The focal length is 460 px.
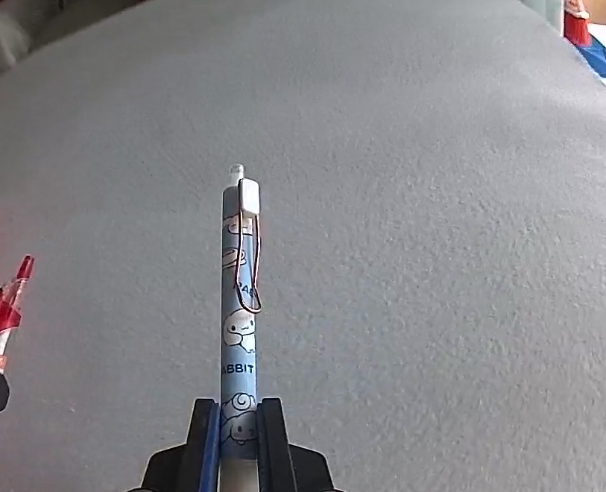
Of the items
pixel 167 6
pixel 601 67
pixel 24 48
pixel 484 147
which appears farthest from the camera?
pixel 601 67

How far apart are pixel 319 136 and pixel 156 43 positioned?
30.3 centimetres

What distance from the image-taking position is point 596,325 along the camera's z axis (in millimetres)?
172

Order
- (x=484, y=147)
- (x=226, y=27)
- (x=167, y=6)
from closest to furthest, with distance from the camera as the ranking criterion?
(x=484, y=147) → (x=226, y=27) → (x=167, y=6)

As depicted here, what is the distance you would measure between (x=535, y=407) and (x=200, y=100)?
0.32 meters

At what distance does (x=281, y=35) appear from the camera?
405 mm

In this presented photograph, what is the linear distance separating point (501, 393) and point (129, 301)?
0.627 ft

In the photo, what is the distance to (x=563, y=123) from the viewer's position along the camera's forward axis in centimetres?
25.5

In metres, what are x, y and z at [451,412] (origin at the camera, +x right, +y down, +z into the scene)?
(0.060, 0.063, 0.166)

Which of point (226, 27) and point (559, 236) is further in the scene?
point (226, 27)

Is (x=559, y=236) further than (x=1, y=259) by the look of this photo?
No

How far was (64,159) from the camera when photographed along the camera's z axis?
0.36 metres

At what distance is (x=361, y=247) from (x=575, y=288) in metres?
0.11

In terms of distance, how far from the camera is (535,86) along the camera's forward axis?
28.3 cm

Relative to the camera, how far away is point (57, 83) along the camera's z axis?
0.49 metres

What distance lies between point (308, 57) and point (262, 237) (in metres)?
0.20

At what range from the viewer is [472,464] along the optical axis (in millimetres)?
150

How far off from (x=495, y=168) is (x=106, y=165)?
27.5 cm

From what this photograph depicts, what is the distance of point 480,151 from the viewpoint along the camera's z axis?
253 millimetres

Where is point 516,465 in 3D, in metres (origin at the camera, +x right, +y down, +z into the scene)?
(0.084, 0.079, 0.146)

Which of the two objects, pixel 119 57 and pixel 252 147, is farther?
pixel 119 57

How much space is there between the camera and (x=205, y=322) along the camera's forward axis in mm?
217

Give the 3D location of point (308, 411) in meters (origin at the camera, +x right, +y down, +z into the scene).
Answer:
(0.003, 0.067, 0.179)
